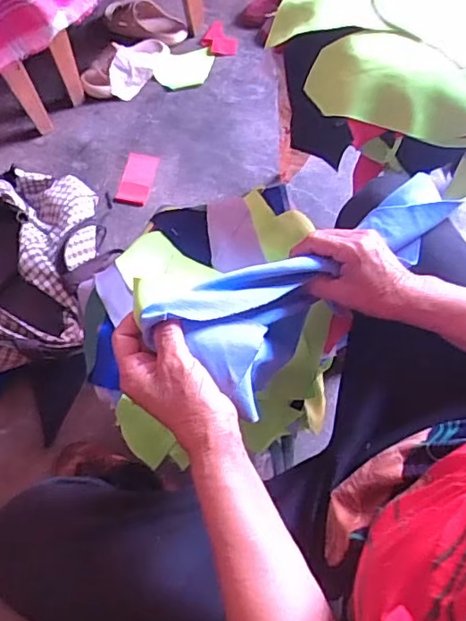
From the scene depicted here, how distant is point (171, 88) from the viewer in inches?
51.15

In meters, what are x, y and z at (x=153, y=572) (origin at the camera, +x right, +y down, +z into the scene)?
(-0.067, 0.217, 0.475)

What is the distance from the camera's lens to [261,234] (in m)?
0.729

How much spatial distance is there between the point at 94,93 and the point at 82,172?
230mm

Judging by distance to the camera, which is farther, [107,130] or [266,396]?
[107,130]

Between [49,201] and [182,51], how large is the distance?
1.793 ft

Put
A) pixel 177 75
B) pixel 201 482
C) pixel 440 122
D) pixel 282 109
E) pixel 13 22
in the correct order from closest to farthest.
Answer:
pixel 201 482 → pixel 440 122 → pixel 282 109 → pixel 13 22 → pixel 177 75

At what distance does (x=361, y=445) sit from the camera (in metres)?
0.512

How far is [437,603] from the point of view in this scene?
0.959 feet

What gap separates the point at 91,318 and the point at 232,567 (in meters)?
0.409

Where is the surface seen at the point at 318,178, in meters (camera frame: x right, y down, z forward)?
(0.173, -0.269, 1.120)

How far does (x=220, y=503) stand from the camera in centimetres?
39.8

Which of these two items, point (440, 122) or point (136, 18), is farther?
point (136, 18)

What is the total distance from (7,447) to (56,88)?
30.91 inches

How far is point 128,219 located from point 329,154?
0.567 metres

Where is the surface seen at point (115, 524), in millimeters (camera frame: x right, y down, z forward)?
(-101, 183, 488)

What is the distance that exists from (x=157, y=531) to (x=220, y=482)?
12.4cm

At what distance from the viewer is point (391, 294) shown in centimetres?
49.9

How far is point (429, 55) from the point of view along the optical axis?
0.623 m

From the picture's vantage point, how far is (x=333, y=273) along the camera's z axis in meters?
0.510

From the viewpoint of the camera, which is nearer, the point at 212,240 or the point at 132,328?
the point at 132,328

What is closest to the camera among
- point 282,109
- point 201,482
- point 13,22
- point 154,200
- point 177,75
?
point 201,482

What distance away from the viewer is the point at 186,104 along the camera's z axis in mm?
1284
